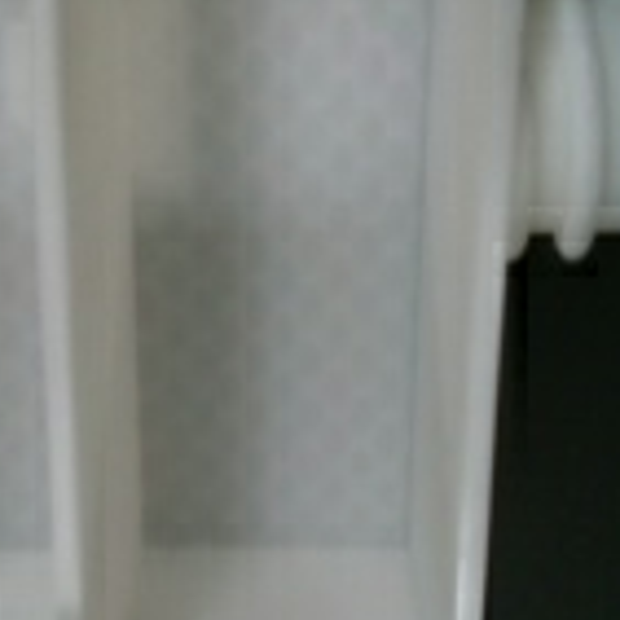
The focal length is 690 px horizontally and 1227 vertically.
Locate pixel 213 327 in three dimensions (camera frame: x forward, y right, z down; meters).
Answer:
(0.142, -0.020, 0.002)

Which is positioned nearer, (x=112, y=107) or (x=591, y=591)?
(x=112, y=107)

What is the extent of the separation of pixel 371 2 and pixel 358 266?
1.15 inches

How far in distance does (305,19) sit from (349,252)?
1.07 inches

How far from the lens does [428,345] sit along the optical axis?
5.50 inches

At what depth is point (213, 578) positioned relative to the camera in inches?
5.83

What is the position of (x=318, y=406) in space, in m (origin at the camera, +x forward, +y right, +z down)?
(0.145, 0.002, 0.011)

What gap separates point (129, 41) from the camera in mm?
131

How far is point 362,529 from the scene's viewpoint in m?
0.151

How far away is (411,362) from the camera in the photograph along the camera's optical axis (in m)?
0.144

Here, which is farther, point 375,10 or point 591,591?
point 591,591

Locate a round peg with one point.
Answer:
[582,120]

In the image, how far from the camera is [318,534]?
0.151 meters

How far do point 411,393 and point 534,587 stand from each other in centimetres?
3.8

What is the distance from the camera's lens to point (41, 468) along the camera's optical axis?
5.75 inches

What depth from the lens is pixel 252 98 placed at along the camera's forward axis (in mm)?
134
